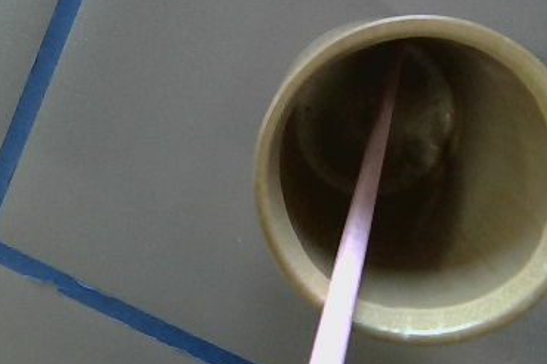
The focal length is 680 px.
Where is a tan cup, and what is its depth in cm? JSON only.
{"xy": [484, 182], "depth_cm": 23.3}
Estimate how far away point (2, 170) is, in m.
0.320
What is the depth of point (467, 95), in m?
0.260
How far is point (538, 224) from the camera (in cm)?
17.9
